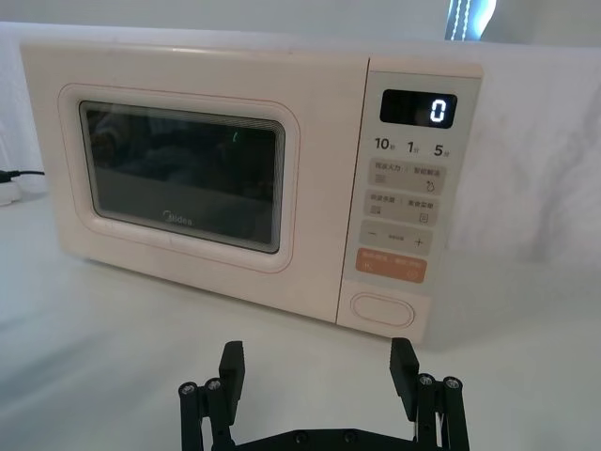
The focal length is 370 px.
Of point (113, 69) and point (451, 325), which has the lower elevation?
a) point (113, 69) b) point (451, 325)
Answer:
b)
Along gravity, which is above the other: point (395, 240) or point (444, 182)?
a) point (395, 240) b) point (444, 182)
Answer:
b)
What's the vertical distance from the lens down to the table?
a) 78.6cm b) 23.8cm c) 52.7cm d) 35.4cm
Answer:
b)
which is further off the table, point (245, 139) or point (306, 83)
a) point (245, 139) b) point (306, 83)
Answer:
b)
